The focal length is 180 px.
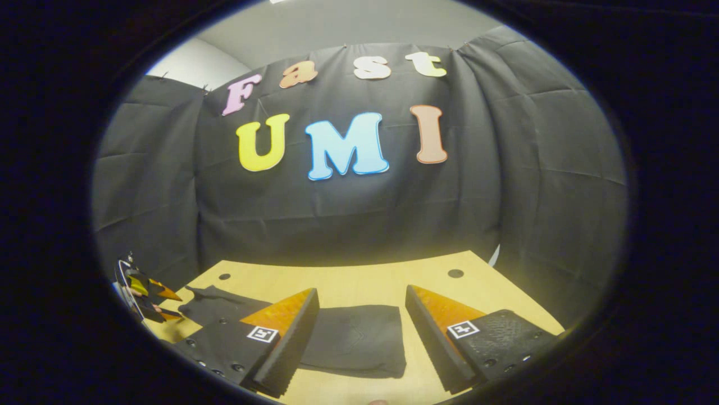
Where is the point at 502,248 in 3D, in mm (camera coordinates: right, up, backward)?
(685, -220, -643)

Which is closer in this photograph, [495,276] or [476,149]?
[495,276]

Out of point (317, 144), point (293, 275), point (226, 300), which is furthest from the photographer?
point (317, 144)

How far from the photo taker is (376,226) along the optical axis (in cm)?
75.4

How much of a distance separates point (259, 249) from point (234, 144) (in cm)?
63.8

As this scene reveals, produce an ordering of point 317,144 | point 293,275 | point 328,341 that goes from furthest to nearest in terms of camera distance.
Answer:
point 317,144 > point 293,275 > point 328,341

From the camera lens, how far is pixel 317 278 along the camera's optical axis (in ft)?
1.853

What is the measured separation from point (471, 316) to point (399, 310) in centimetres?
34.1

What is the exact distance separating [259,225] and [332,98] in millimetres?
768

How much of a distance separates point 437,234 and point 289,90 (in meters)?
1.100

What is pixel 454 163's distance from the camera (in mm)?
717

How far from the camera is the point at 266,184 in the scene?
0.744m

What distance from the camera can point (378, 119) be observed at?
68.3cm

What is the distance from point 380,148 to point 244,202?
708mm

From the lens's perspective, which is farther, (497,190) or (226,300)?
(497,190)

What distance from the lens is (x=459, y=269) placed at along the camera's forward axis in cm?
52.3

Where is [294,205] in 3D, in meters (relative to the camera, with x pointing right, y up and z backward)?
(-0.289, 0.012, -0.750)

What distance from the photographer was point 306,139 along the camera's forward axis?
0.716m

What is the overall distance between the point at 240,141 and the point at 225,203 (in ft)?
1.239

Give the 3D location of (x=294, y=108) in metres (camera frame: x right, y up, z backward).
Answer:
(-0.313, 0.542, -0.698)

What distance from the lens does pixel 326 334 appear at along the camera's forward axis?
279 millimetres

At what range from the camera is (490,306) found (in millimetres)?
293

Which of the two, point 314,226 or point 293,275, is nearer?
point 293,275
